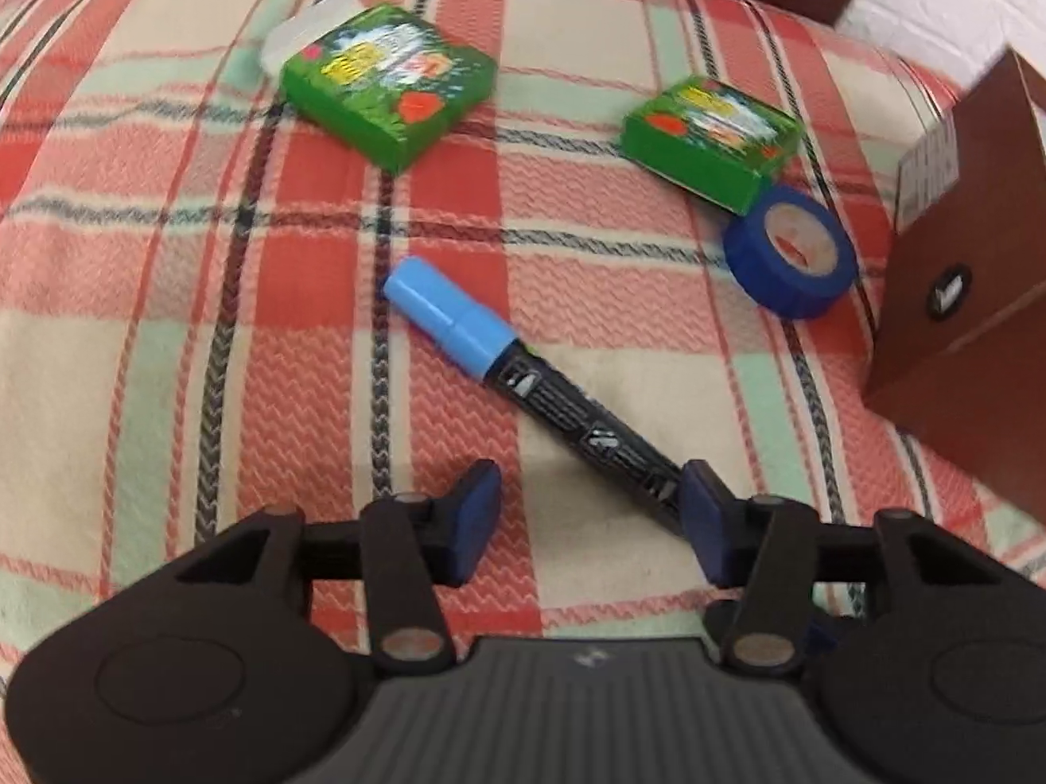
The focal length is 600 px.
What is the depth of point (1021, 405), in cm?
18.0
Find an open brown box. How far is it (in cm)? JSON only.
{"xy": [1027, 301], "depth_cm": 15.1}
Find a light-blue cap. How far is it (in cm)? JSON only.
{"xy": [451, 320], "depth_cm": 16.8}
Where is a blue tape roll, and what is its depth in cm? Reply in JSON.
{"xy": [792, 254], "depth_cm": 22.1}
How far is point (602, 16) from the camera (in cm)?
28.3
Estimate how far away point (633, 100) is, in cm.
25.6
